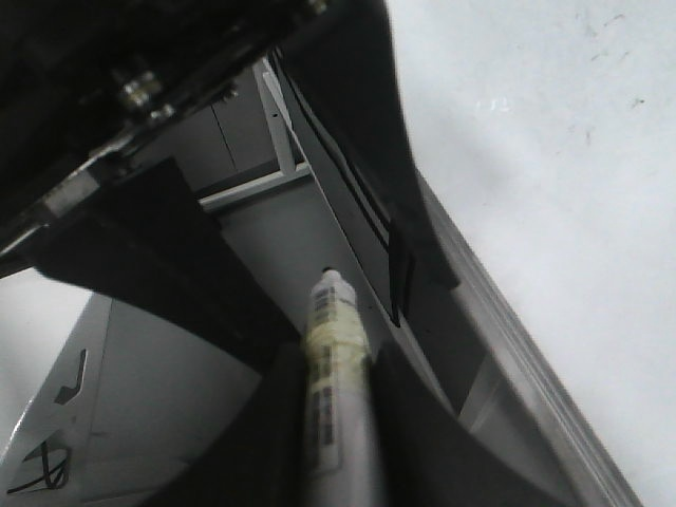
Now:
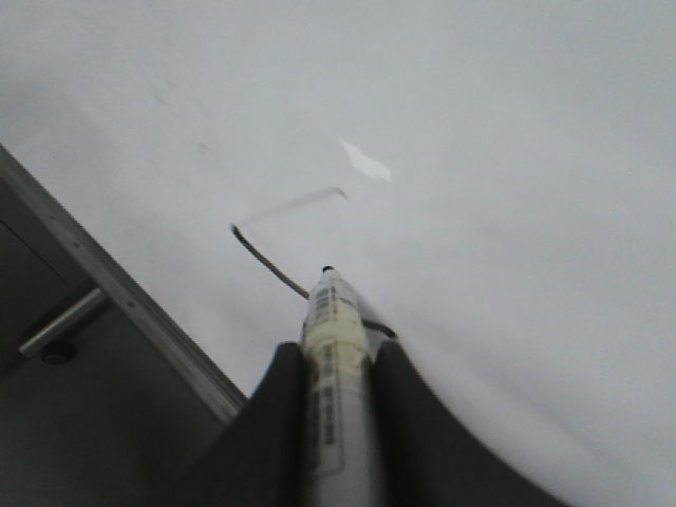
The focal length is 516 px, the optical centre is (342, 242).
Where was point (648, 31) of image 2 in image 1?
out of view
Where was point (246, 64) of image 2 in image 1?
out of view
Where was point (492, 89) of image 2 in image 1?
out of view
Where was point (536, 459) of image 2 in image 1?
out of view
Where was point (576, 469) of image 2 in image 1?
out of view
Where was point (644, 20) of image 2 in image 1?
out of view
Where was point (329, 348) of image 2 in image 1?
moved
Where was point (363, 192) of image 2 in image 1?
out of view
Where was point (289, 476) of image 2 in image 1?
on the gripper
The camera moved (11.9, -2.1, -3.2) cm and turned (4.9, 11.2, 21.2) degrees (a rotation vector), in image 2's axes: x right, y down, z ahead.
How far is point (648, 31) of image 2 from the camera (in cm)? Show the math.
In image 1: out of view, so can't triangulate
Depth: about 15.0 cm
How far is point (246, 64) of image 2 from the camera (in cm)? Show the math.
In image 1: out of view, so can't triangulate
Depth: about 24.3 cm
